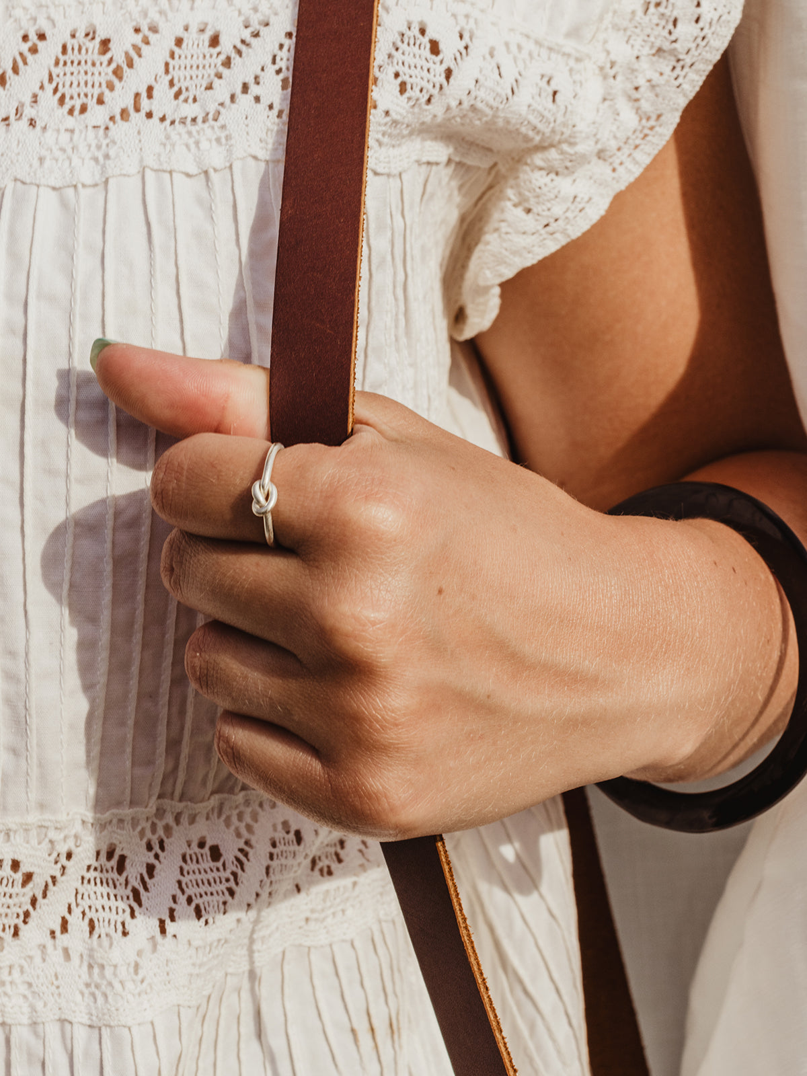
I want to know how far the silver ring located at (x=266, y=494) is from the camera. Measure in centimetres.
about 20.6 centimetres
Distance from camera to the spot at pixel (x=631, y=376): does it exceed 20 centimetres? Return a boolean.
true
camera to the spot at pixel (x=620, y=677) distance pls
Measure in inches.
about 9.7 inches
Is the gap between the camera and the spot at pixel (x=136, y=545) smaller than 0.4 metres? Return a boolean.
true
